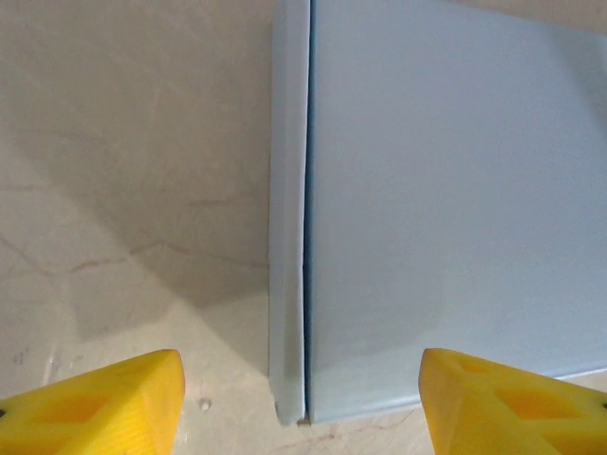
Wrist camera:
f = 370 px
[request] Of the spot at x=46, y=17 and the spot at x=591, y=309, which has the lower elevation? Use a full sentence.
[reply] The one that's lower is the spot at x=46, y=17.
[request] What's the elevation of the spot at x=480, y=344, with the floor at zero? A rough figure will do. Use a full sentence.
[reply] The spot at x=480, y=344 is 3 cm above the floor.
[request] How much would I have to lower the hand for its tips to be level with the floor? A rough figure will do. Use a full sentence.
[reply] The tool tip's height over the floor is 5 cm.
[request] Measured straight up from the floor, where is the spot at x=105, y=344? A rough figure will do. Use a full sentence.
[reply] The spot at x=105, y=344 is 0 cm above the floor.
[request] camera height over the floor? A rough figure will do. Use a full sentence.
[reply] The camera is 13 cm above the floor.
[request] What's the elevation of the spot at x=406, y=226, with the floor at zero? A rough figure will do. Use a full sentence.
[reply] The spot at x=406, y=226 is 3 cm above the floor.
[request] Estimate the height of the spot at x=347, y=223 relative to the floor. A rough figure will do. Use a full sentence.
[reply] The spot at x=347, y=223 is 3 cm above the floor.
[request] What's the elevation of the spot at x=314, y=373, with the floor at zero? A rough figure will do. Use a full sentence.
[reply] Measured up from the floor, the spot at x=314, y=373 is at 3 cm.
